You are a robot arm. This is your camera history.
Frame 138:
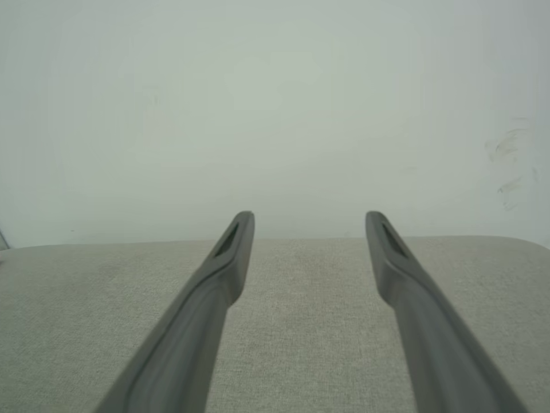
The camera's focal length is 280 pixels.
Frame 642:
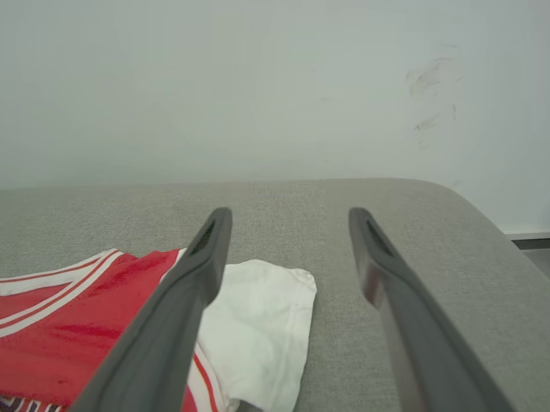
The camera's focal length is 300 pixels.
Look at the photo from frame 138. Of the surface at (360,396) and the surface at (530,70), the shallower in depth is the surface at (360,396).
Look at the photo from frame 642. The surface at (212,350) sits 0.209 meters from the camera.
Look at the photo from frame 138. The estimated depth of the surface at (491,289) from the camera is 0.306 meters.
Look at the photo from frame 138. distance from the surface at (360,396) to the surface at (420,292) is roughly 0.204 meters
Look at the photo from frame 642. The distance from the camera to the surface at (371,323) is 0.235 meters.
